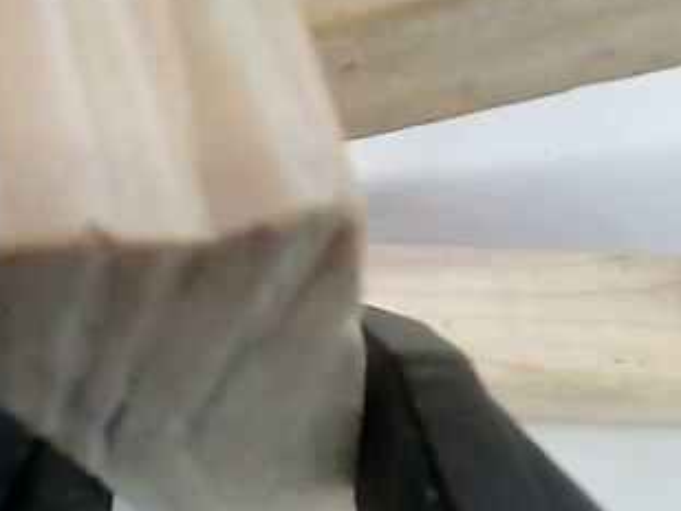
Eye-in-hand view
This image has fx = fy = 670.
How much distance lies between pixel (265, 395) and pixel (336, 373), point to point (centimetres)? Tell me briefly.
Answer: Taking depth into account, pixel (265, 395) and pixel (336, 373) are 0.7 cm apart.
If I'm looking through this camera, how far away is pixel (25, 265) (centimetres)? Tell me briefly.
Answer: From where the picture was taken, pixel (25, 265) is about 4.6 cm away.
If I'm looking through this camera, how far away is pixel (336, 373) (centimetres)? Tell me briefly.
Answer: The range from the camera to pixel (336, 373) is 6.3 cm.
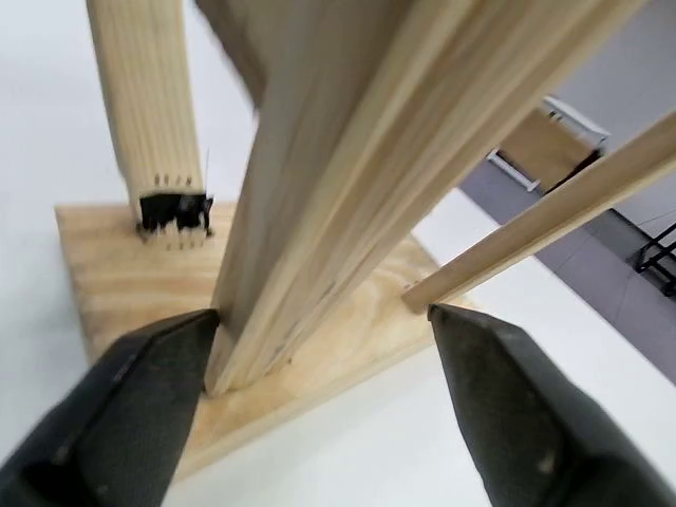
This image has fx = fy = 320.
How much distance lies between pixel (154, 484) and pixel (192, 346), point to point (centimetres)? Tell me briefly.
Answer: Taking depth into account, pixel (154, 484) and pixel (192, 346) are 3.0 cm apart.
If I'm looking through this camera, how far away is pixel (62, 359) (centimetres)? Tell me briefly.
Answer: From where the picture was taken, pixel (62, 359) is about 13.9 cm away.
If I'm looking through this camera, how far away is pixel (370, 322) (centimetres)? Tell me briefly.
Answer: The range from the camera to pixel (370, 322) is 21.1 cm.
